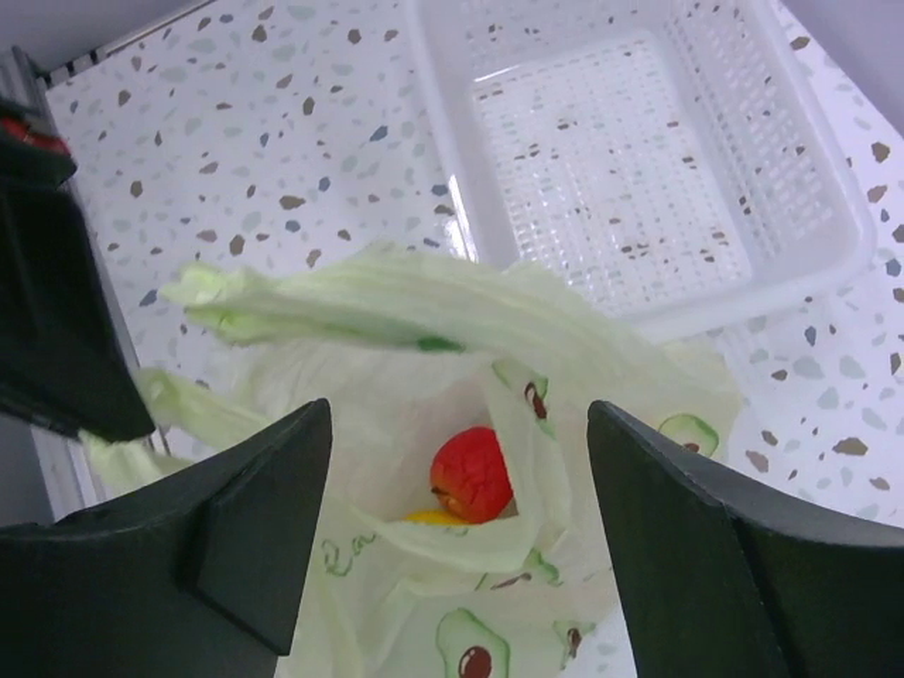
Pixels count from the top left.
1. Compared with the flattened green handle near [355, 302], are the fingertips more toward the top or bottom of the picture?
The fingertips are nearer the bottom of the picture than the flattened green handle near [355, 302].
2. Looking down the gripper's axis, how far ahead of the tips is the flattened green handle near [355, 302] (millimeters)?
57 mm or so.
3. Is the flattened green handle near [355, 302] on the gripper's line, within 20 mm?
No
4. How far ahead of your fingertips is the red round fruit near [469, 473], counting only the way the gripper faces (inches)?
4.1 in from the fingertips.
